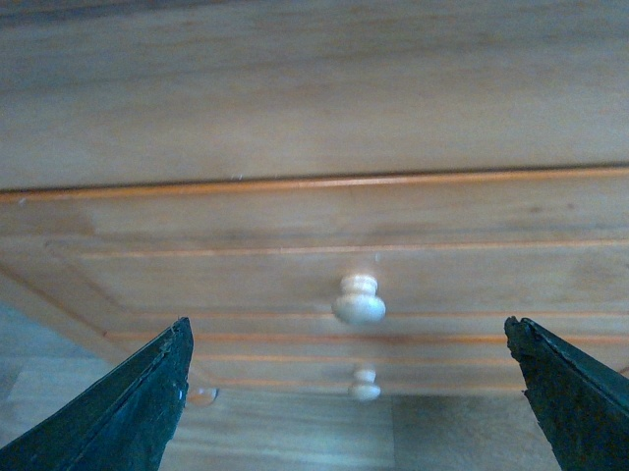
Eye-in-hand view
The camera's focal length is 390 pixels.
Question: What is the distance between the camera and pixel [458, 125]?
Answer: 11.4 centimeters

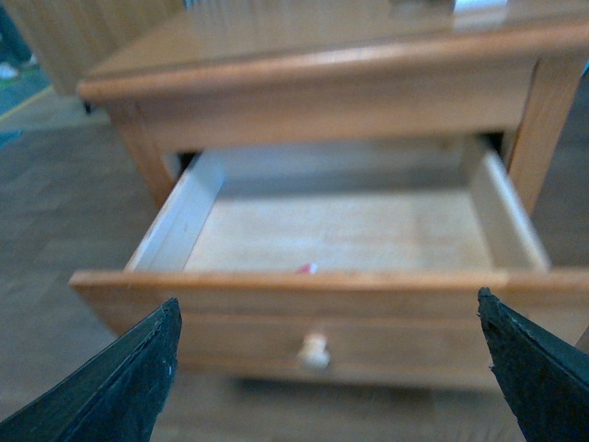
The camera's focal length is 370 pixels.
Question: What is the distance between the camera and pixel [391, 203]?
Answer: 45.8 centimeters

